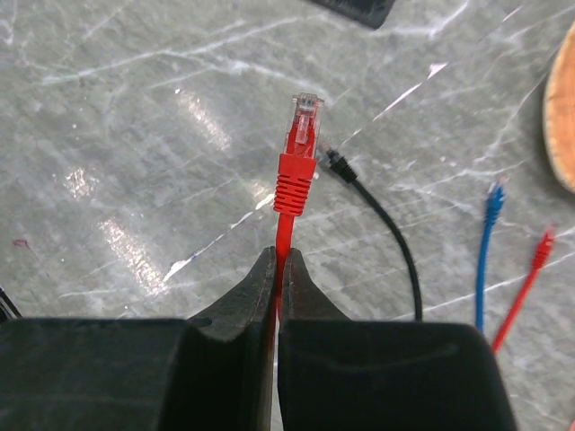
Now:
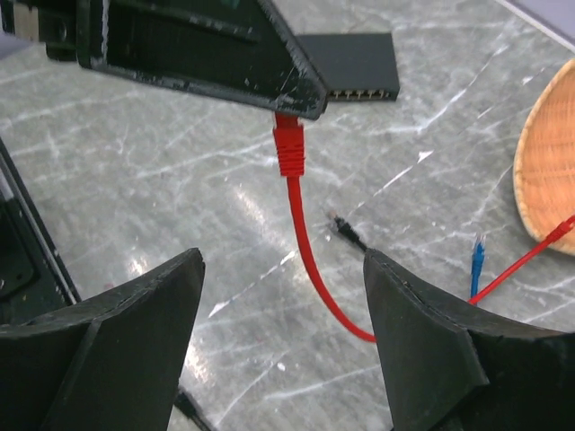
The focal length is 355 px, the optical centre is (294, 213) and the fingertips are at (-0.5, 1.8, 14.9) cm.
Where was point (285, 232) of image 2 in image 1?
[261, 167]
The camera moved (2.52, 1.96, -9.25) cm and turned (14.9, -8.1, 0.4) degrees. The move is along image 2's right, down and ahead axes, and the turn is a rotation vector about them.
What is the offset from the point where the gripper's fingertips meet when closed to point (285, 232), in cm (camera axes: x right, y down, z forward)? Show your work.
Match in image 1: (261, 167)
Lens distortion: small
With the camera's turn undone = (261, 167) rotated by (-14.9, 8.1, -0.4) degrees = (312, 260)
Parallax in y = 260 − 232 = 28 px
Pixels from centre = 260 − 213 = 47 px
Depth = (focal length × move down − pixels from centre × move ahead) ÷ parallax = (355 × 1.96 − 47 × (-9.25)) ÷ 28 = (695.8 − (-434.75)) ÷ 28 = 1130.55 ÷ 28 = 40.4 cm
Right of the camera = (x − centre x) × depth ÷ focal length = (285 − 294) × 40.4 ÷ 355 = -1.0 cm
Down from the camera = (y − centre y) × depth ÷ focal length = (232 − 213) × 40.4 ÷ 355 = 2.2 cm
Offset = (right, down, depth) − fingertips = (-1.0, 2.2, 40.4) − (-0.5, 1.8, 14.9) = (-0.5, 0.4, 25.5) cm
Would closing now pinch that exact spot? no
